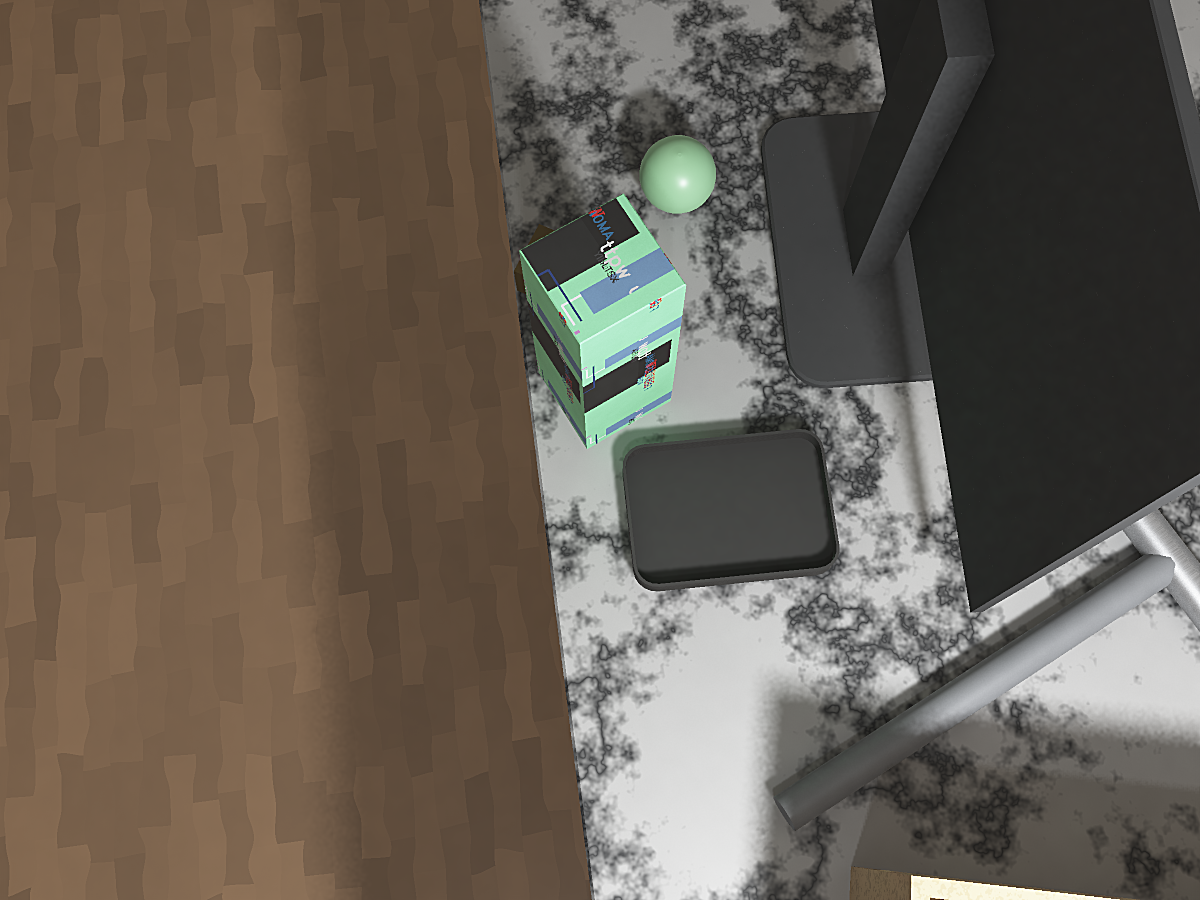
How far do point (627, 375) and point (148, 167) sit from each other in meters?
1.322

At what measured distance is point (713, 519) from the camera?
86.5cm

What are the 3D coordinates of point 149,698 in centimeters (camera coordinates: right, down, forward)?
(-59.0, 32.5, 162.0)

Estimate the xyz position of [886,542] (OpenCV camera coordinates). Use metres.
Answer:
(0.200, 0.064, 0.862)

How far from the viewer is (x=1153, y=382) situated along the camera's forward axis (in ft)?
1.649

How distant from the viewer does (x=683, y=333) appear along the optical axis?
0.910 metres

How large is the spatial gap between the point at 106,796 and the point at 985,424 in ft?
4.270

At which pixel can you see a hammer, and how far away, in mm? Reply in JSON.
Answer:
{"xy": [1005, 669], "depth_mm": 811}

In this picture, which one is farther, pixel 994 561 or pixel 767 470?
pixel 767 470

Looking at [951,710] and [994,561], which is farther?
[951,710]

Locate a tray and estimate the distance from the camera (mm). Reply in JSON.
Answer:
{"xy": [729, 510], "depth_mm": 867}

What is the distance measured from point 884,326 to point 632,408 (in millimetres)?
198

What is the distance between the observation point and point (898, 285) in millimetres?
908

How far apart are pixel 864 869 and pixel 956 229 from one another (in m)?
0.393

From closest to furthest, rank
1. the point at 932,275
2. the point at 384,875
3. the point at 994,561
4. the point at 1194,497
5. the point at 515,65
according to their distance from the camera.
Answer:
the point at 994,561 → the point at 932,275 → the point at 1194,497 → the point at 515,65 → the point at 384,875

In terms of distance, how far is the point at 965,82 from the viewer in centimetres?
67.6

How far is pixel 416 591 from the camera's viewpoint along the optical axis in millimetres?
1658

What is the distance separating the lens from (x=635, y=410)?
866 mm

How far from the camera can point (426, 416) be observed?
5.678 ft
